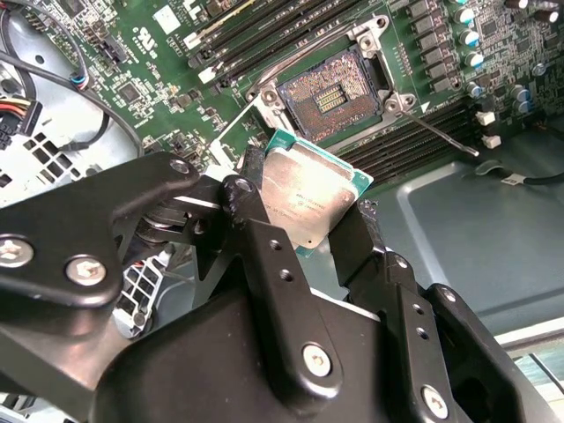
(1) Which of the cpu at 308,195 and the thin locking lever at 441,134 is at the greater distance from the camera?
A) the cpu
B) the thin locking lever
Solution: B
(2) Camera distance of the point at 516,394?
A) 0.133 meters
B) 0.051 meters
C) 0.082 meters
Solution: C
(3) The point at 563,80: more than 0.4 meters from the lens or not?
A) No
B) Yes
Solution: A
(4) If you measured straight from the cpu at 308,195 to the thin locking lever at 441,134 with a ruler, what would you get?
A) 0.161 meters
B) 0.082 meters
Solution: A
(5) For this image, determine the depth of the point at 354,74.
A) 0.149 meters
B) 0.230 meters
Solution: B
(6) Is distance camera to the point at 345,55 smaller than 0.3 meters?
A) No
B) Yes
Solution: B
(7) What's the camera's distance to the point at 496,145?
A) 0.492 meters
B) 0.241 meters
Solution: B
